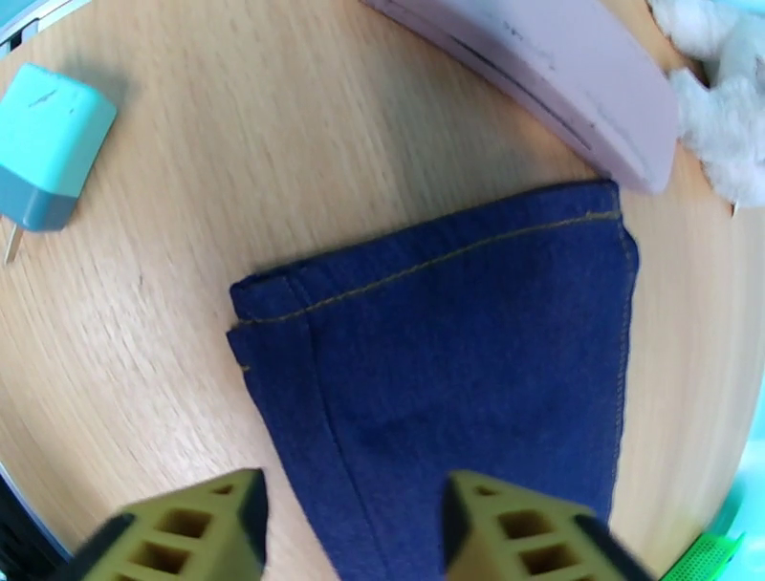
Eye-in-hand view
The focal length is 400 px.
**Distance of the navy cloth @ column 455, row 341 from the gripper fingertips? Measure in centimeters. Return JSON.**
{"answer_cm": 7}

**With respect to the gripper, is the mauve case @ column 564, row 57 located on the left or on the right? Return JSON.**
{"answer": "right"}

**How far must you still advance to be level with the mauve case @ column 564, row 57? Measure in centimeters. Return JSON.**
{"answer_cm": 7}

